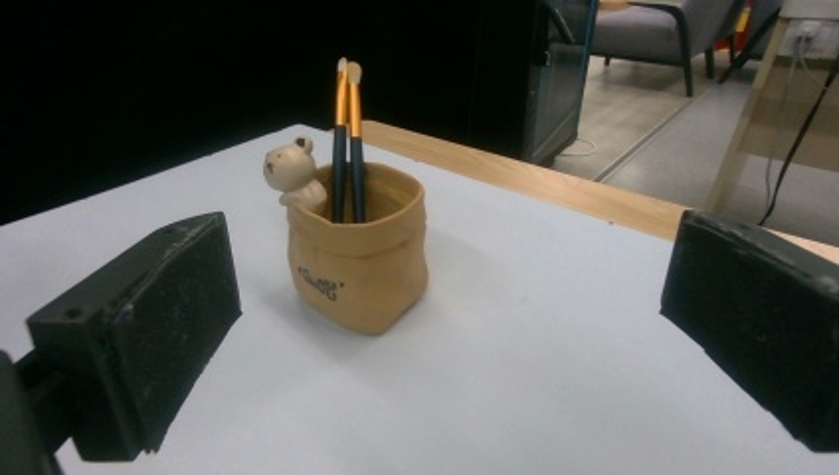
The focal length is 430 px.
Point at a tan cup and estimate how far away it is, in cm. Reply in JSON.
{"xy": [357, 262], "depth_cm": 21.8}
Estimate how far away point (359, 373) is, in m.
0.228
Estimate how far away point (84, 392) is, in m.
0.054
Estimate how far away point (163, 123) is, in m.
1.011
